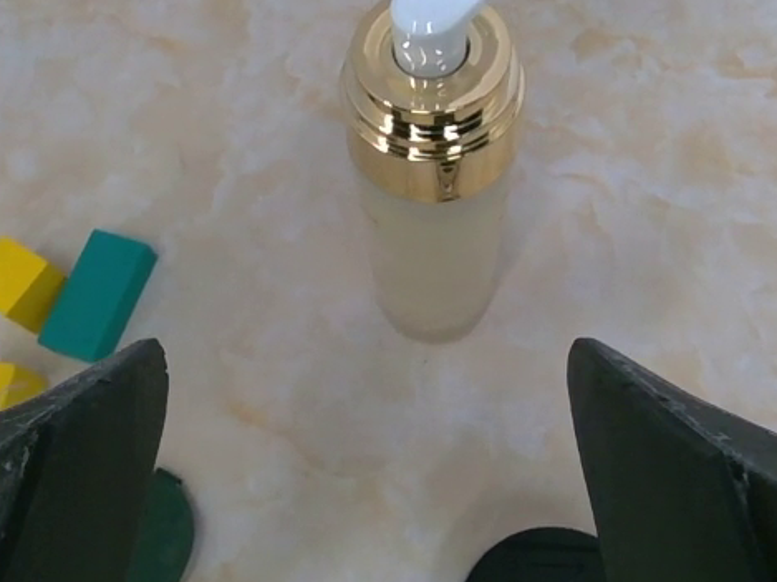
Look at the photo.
A curtain drawn across the picture starting from the left side would cover which first, the white bottle at column 431, row 70 or the dark green round disc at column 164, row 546?
A. the white bottle
B. the dark green round disc
B.
If a depth cutoff kept only the closer of the dark green round disc and the white bottle at column 431, row 70, would the dark green round disc be kept?
A. yes
B. no
B.
To slide the white bottle at column 431, row 70 until it touches the dark green round disc, which way, left or right, must the white bottle at column 431, row 70 be pushed as seen in the image?
A. right
B. left
B.
